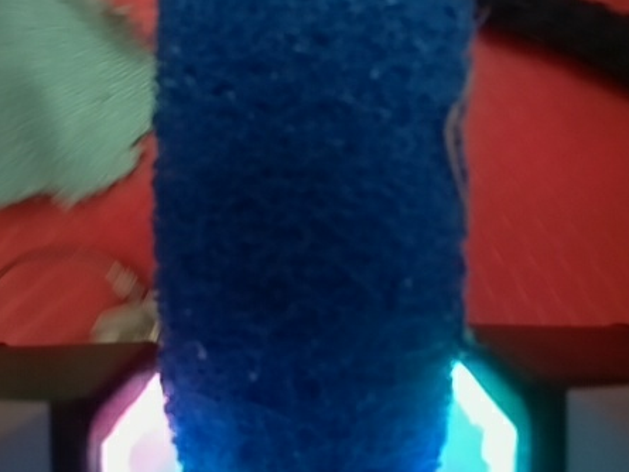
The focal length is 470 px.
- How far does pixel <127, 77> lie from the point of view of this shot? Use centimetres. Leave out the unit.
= 14
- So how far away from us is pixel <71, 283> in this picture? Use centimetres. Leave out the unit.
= 16
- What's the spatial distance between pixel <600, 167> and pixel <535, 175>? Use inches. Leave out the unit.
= 1
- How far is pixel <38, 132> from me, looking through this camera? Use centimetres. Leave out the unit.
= 14
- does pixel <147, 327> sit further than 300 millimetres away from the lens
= no
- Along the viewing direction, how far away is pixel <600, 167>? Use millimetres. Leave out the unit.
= 159
